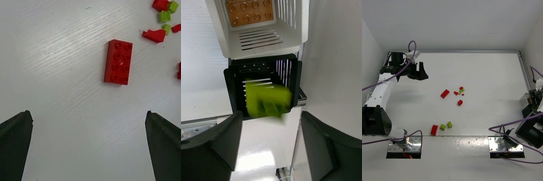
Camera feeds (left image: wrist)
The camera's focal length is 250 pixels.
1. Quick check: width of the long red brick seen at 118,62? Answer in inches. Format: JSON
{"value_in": 1.4}
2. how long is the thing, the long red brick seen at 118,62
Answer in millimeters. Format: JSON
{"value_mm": 62}
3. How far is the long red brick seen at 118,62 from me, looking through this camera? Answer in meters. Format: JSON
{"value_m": 0.357}
